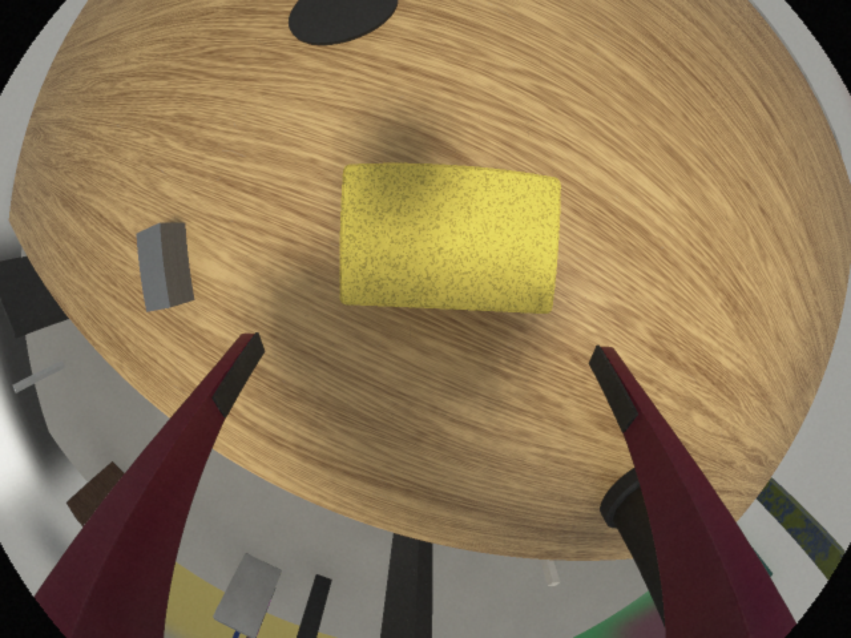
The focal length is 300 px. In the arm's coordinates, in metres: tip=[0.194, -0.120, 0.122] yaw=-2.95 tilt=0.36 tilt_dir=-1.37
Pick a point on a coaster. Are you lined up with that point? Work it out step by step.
Coaster: at (338, 19)
Spot straight below the gripper: (428, 307)
Offset right in the image ≈ -0.075 m
Offset up in the image ≈ 0.212 m
Image right, in the arm's axes = (cos(yaw), sin(yaw)) = (cos(-2.95), sin(-2.95)) = (-0.982, -0.190)
Image up, in the arm's axes = (-sin(yaw), cos(yaw)) = (0.190, -0.982)
Move = offset right × image right + offset up × image up = -0.075 × (-0.982, -0.190) + 0.212 × (0.190, -0.982) = (0.114, -0.194) m
Goal = tip + move = (0.194, -0.120) + (0.114, -0.194) = (0.308, -0.314) m
Distance to move = √(0.114² + (-0.194)²) = 0.225 m
Lined up (within 0.02 m)? 0.225 ≥ 0.02, so no
